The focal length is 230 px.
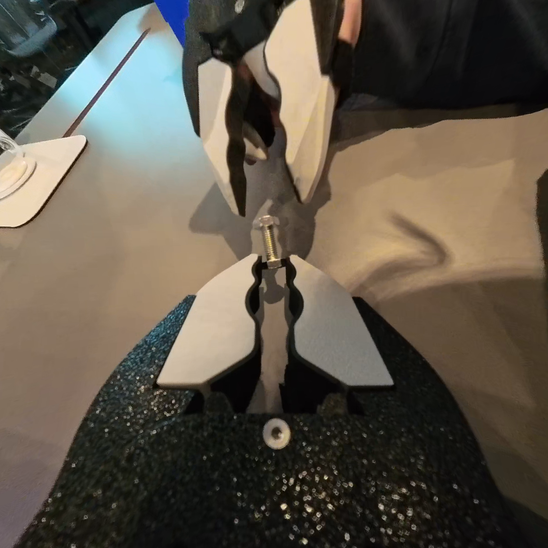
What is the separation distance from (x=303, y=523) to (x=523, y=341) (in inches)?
5.69

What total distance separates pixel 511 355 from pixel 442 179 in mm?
120

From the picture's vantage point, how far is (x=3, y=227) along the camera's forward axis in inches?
12.02

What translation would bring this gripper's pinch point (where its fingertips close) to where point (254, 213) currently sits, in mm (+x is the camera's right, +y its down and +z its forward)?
(-17, -44, 57)

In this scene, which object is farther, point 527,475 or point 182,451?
point 527,475

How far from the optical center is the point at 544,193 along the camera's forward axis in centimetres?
14.3

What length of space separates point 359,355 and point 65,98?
0.691 m

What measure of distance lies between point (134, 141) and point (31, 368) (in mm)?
284

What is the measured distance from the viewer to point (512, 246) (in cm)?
13.6

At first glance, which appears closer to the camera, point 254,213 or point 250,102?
point 250,102

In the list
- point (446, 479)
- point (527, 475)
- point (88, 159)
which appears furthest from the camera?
point (88, 159)

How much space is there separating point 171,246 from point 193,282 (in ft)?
0.163

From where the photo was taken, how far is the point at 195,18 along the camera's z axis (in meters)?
0.135

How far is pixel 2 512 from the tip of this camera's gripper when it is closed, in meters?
0.243

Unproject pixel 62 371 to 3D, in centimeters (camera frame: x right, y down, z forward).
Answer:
(-17.0, 7.8, 18.5)

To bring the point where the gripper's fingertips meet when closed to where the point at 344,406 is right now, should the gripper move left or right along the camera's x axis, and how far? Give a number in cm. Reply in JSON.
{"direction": "right", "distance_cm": 1.8}

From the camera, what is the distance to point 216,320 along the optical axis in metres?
0.083

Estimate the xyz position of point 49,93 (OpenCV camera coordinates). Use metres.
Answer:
(-2.364, -1.902, 2.419)

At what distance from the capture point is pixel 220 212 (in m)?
0.212

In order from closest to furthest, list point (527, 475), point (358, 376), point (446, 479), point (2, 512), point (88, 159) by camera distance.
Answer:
point (446, 479), point (358, 376), point (527, 475), point (2, 512), point (88, 159)

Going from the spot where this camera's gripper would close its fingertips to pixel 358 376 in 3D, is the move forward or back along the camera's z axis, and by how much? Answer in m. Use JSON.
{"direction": "back", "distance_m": 0.079}

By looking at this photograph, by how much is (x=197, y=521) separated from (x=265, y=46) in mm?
179

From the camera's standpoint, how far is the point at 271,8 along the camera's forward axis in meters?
0.118

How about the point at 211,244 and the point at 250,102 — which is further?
the point at 211,244

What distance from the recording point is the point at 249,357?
0.070m

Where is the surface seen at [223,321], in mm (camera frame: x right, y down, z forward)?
(-18, 17, 83)

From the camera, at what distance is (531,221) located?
0.139m
